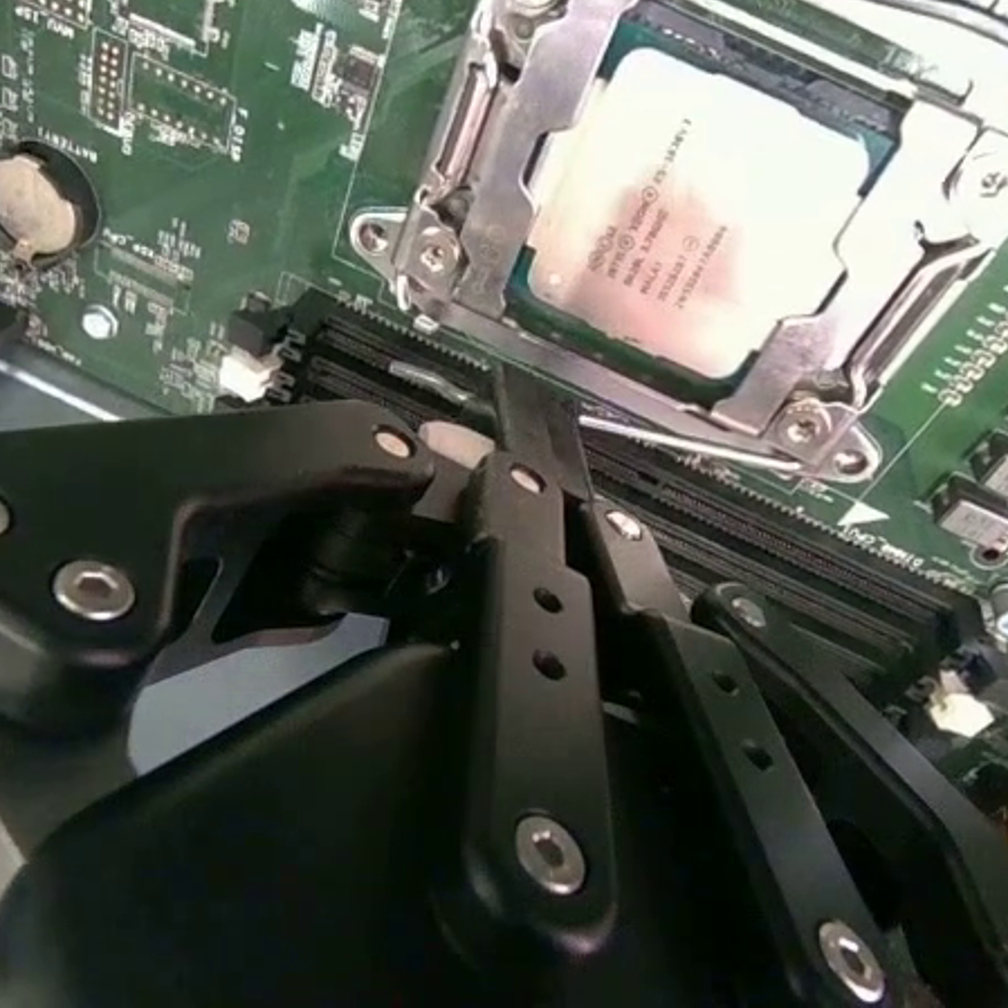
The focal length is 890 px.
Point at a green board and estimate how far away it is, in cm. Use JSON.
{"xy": [239, 81], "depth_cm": 15.3}
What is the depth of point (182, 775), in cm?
6.6
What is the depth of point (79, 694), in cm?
6.9
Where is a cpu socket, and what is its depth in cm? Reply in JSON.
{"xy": [688, 212], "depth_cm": 13.5}
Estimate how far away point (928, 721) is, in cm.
17.0
